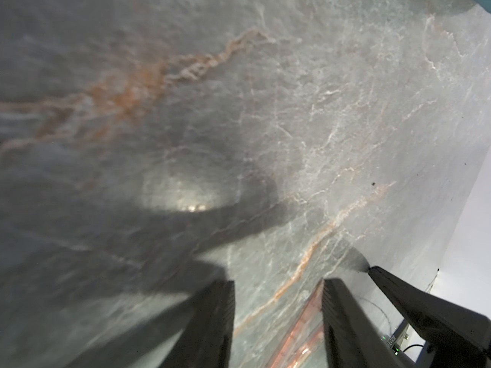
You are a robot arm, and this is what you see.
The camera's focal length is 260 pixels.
Where does the pinkish strip seen at [300, 334] sit relative to the end effector, in its frame, along all three axes? Give it in cm. Use signs: + is left and up and forward. Answer: -1.7, -8.2, +3.1
